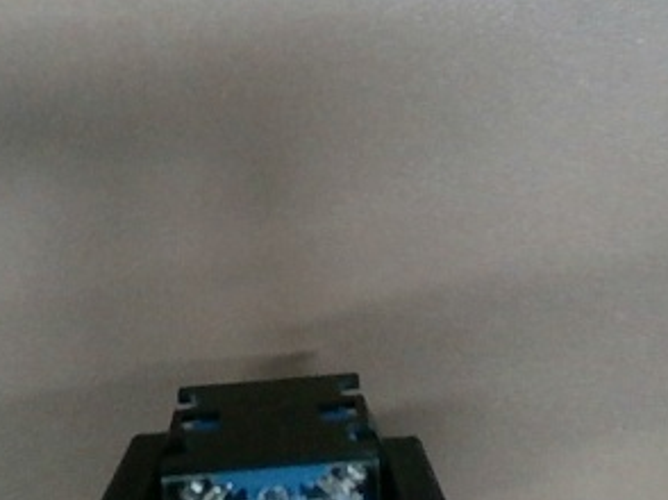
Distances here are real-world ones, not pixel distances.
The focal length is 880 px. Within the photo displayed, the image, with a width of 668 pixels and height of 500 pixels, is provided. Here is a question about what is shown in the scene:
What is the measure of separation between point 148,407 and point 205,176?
0.05 metres

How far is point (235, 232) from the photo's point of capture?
0.17 metres

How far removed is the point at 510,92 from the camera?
163 millimetres

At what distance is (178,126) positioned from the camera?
163 millimetres

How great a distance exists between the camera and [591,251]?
0.17 meters

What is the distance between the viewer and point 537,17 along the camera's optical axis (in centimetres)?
15.9

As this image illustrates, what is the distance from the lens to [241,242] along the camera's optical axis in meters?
0.17

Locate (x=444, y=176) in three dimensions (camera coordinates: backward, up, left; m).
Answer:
(-0.167, 0.014, -0.021)

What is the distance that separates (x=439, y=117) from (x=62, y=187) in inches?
2.86

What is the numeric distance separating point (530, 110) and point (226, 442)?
81 millimetres

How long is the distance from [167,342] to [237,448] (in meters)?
0.04

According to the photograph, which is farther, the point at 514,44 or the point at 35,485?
the point at 35,485

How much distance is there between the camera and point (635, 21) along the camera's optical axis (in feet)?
0.52

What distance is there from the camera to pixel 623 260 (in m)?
0.17

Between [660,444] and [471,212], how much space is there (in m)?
0.06

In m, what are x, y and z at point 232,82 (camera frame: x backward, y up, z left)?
(-0.161, 0.031, 0.019)

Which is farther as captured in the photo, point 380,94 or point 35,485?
point 35,485

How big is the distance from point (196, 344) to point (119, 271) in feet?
0.07

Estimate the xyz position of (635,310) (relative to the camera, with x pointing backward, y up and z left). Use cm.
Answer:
(-17.6, -1.2, -6.0)

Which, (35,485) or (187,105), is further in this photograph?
(35,485)

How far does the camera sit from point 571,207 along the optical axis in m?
0.17
